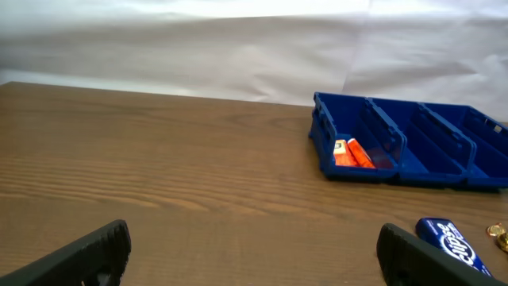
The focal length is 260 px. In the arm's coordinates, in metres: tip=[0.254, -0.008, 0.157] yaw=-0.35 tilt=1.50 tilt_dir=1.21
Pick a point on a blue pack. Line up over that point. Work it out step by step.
Blue pack: pixel (438, 231)
Going straight down, the gripper lands: below the picture
Gap right in the picture ≈ 0.220 m
Gap up in the picture ≈ 0.146 m
Picture right, in the arm's axes = (cos(yaw), sin(yaw)) = (cos(-0.35), sin(-0.35)) = (0.939, -0.343)
Picture up, in the arm's axes = (-sin(yaw), cos(yaw)) = (0.343, 0.939)
Move = gap right × picture right + gap up × picture up = 0.220 × (0.939, -0.343) + 0.146 × (0.343, 0.939) = (0.257, 0.062) m
Target = tip + move = (0.254, -0.008) + (0.257, 0.062) = (0.511, 0.054) m
Distance to move = √(0.257² + 0.062²) = 0.264 m
Lined up already (within 0.02 m)? 0.264 ≥ 0.02, so no
